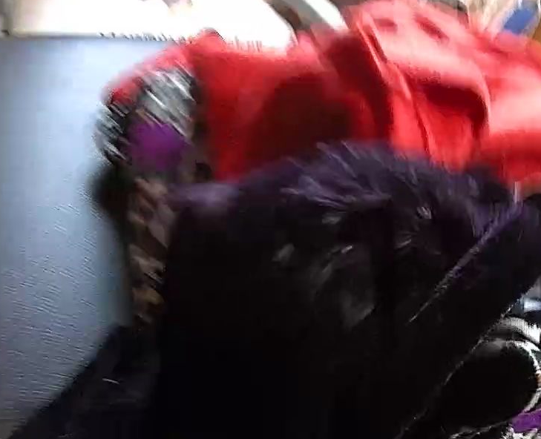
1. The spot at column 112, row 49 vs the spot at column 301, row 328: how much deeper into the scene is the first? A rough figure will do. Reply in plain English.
The offset in depth of the spot at column 112, row 49 relative to the spot at column 301, row 328 is 28 centimeters.
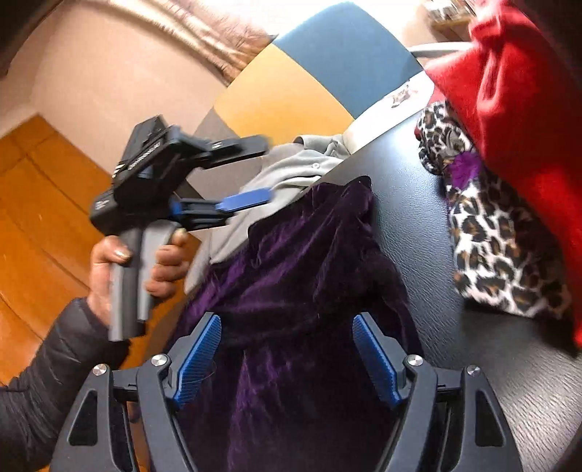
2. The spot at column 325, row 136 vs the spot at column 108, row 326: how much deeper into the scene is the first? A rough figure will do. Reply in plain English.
The offset in depth of the spot at column 325, row 136 relative to the spot at column 108, row 326 is 56 centimeters.
